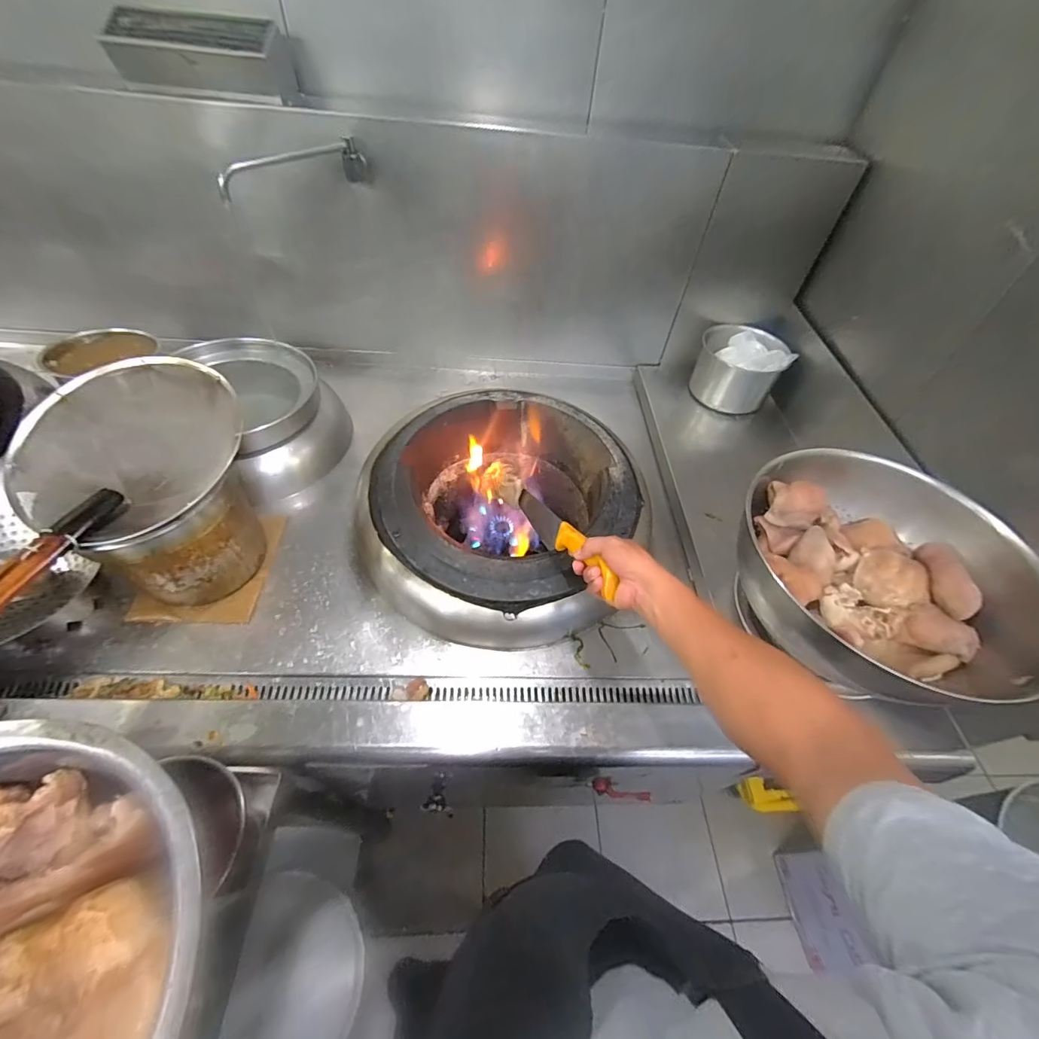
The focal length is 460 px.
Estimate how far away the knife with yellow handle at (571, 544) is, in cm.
67.7
